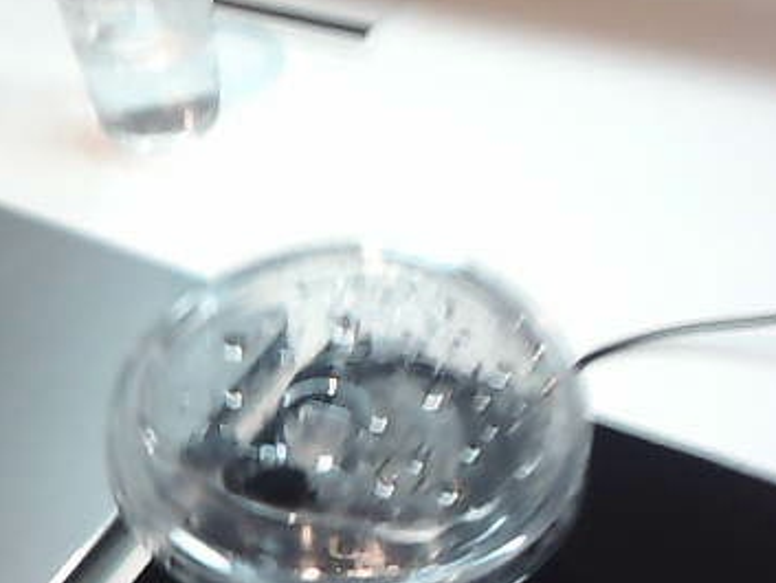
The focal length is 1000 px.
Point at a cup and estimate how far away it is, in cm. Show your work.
Position in the image: (352, 436)
Edges: (115, 396), (519, 582)
Apparent span = √((519 - 115)² + (582 - 396)²) = 445 px
True span ≈ 8.6 cm
Depth = focal length × true span / apparent span = 1000 × 8.6 / 445 = 19.3 cm
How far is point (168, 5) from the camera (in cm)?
45.3
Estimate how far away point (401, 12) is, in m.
0.569
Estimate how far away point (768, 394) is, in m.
0.344
